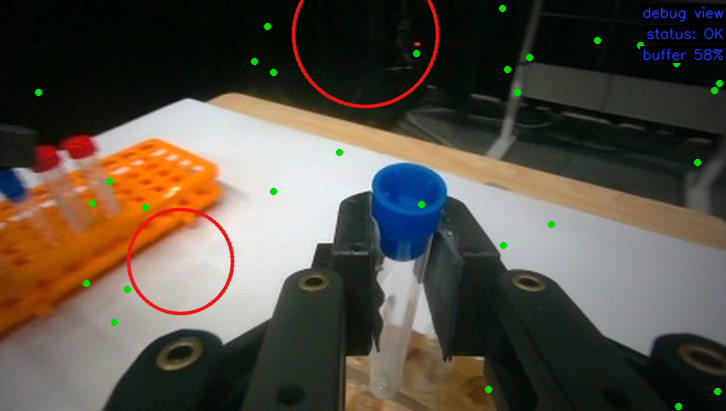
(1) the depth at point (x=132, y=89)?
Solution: 1.185 m
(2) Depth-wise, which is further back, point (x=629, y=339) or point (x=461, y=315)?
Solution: Point (x=629, y=339)
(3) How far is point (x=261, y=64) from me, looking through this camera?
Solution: 1.650 m
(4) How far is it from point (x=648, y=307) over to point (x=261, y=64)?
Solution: 1.669 m
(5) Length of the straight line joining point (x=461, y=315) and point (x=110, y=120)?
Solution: 1.359 m
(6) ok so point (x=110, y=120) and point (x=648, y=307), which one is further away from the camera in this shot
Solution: Point (x=110, y=120)
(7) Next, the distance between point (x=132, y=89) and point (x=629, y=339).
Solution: 1.386 m
